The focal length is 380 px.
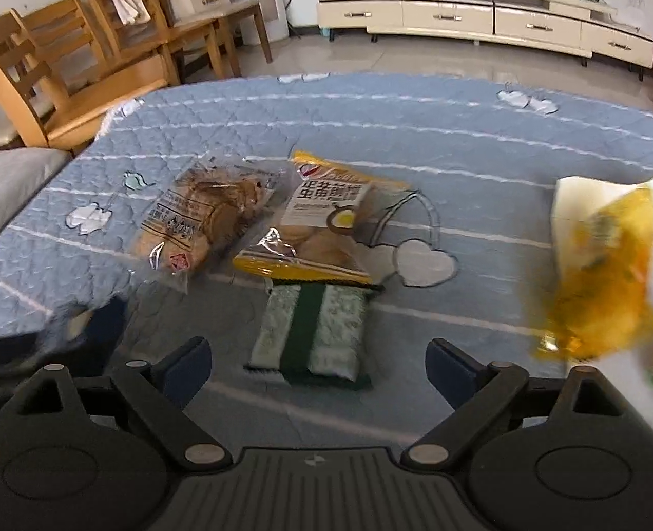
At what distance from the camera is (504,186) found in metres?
0.245

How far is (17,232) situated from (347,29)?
262.4cm

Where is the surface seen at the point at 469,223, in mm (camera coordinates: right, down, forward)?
(88, -25, 223)

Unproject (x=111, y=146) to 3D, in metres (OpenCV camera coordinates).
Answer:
(-0.254, -0.140, 0.387)

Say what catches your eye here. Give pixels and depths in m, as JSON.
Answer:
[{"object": "green packet", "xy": [312, 332], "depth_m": 0.162}, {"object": "yellow bread bag", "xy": [602, 285], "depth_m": 0.131}]

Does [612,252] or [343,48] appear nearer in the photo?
[612,252]

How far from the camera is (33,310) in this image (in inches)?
8.61

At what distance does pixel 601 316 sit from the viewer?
0.427ft

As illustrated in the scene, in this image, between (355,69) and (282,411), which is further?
(355,69)

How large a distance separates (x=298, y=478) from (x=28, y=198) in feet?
2.388

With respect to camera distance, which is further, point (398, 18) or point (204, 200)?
point (398, 18)

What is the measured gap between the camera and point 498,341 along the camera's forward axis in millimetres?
166

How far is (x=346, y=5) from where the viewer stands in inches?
78.88

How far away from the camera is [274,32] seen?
2279mm

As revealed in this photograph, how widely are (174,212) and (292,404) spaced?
0.456 feet

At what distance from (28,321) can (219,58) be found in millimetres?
1867

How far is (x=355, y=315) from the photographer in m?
0.164

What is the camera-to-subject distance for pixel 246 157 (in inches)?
12.32
